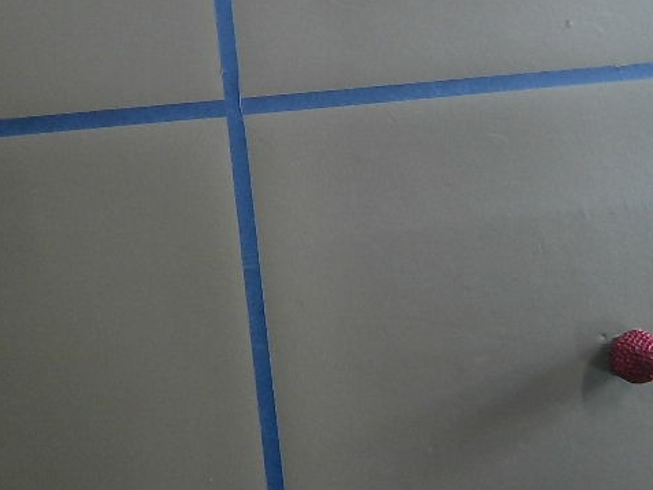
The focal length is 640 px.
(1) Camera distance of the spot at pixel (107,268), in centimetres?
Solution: 36.2 cm
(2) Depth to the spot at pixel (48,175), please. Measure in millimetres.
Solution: 361 mm
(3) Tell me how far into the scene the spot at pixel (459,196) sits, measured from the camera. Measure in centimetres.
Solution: 37.3 cm
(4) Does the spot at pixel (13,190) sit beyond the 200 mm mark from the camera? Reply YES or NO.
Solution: YES
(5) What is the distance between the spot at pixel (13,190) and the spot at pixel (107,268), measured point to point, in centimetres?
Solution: 6.7 cm
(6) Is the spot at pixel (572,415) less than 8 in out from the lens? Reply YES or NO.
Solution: NO
